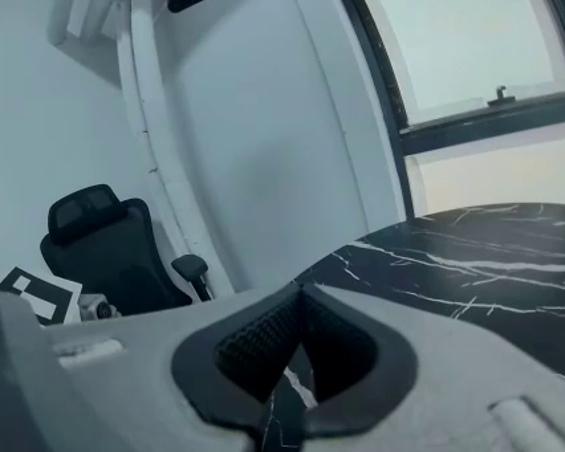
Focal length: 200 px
range to the spot at pixel (190, 249) (centimetres): 74
closer one (the spot at pixel (486, 216), the spot at pixel (153, 97)): spot at pixel (486, 216)
depth to the spot at pixel (169, 157) (centimetres): 62
point-to-point distance the spot at pixel (486, 216)–the spot at pixel (218, 279) (centimetres): 87
the spot at pixel (275, 80) camera range (centimetres): 50
